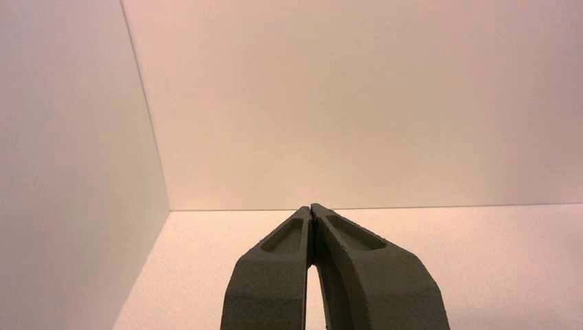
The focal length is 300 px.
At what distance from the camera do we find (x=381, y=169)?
2.199 ft

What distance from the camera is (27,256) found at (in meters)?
0.329

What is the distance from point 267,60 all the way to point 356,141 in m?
0.248

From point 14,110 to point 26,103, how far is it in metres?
0.018

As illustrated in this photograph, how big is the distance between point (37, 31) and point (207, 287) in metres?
0.446

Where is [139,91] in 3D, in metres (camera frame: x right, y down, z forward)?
(-0.290, -0.146, 0.566)

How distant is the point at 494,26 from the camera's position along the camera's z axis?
529 mm

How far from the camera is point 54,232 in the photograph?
0.366 m

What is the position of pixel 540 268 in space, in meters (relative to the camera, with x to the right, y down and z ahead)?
(0.484, 0.197, 0.573)

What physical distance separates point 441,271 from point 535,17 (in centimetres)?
49.0

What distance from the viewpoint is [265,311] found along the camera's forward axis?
0.069 meters

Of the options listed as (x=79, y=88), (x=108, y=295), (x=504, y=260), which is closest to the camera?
(x=79, y=88)

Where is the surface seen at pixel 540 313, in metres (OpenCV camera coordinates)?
(0.420, 0.246, 0.497)

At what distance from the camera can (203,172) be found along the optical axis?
0.667 meters

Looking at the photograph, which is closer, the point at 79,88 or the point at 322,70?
the point at 79,88

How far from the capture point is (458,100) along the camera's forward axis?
23.41 inches

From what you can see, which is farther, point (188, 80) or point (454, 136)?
point (454, 136)

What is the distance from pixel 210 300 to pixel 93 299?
175 millimetres

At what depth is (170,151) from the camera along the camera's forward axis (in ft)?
2.101

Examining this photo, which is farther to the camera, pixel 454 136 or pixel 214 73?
pixel 454 136

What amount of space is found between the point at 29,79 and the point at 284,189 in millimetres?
481

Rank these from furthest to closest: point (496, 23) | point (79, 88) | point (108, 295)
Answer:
point (496, 23)
point (108, 295)
point (79, 88)

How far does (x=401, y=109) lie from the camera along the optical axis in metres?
0.602
